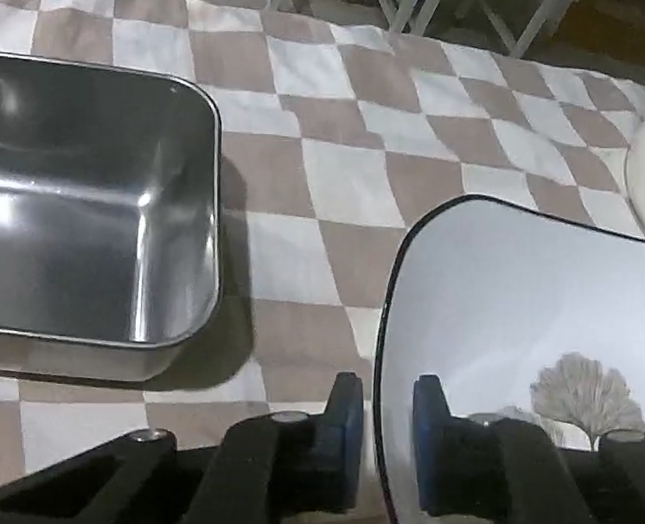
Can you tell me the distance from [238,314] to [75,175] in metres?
0.079

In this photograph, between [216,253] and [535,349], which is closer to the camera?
[216,253]

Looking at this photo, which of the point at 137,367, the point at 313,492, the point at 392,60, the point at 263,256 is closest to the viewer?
the point at 313,492

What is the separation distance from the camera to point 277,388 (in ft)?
0.677

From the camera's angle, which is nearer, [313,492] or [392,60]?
[313,492]

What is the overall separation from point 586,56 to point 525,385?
8.016ft

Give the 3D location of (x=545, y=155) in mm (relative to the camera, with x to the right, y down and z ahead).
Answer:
(121, -58, 337)

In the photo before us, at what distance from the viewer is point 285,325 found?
0.222 meters

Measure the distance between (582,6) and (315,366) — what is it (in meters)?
2.432

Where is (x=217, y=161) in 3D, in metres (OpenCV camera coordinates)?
(-0.033, -0.031, 0.196)

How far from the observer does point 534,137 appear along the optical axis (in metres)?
0.345

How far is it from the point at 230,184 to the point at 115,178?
0.154 ft

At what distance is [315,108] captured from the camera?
29.5cm

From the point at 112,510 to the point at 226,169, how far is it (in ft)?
0.640

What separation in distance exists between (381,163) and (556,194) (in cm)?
10.0

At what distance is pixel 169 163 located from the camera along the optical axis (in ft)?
0.730

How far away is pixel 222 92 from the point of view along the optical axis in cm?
28.1

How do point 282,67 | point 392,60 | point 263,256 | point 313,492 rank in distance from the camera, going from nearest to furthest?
point 313,492, point 263,256, point 282,67, point 392,60

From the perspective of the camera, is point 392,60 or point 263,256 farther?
point 392,60

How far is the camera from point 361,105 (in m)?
0.307

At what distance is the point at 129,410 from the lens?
0.186m

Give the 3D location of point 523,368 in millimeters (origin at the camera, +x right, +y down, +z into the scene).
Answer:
(75, 41, 233)

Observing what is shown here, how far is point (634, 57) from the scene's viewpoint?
2478mm
